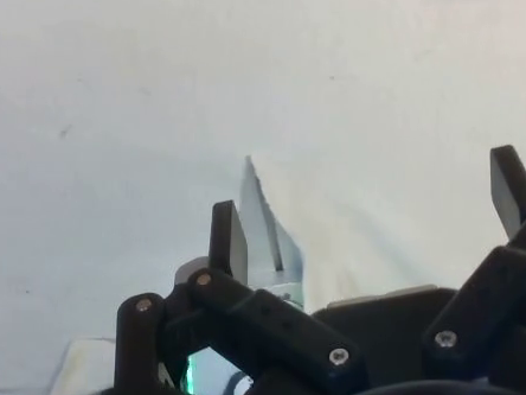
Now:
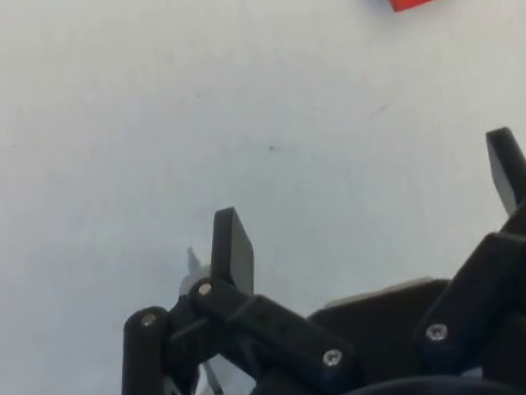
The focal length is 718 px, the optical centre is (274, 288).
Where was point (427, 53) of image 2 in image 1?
[471, 12]
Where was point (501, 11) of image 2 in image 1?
out of view
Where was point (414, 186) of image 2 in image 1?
[438, 116]
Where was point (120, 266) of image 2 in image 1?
[183, 167]
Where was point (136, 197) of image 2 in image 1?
[210, 111]
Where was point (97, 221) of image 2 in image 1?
[172, 128]
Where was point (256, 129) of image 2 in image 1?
[323, 62]
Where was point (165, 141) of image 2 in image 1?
[245, 66]
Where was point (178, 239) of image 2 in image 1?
[238, 147]
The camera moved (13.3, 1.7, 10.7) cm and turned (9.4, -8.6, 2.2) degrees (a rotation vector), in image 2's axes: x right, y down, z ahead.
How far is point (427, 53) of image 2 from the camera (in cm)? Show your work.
Same point in image 1: (471, 12)
Lens distortion: small
Without the rotation = (471, 12) rotated by (-9.4, 8.6, -2.2) degrees = (571, 121)
Shift in x = 571 - 427 = 144 px
Pixels from centre = 571 - 274 = 297 px
Depth = (focal length · move right - pixels from centre · move ahead) / shift = (718 · 13.3 - 297 · 10.7) / 144 = (9549.4 - 3177.9) / 144 = 6371.5 / 144 = 44.2 cm
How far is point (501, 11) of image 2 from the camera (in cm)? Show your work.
Same point in image 1: out of view, so can't triangulate
Depth by eye ≈ 42.7 cm
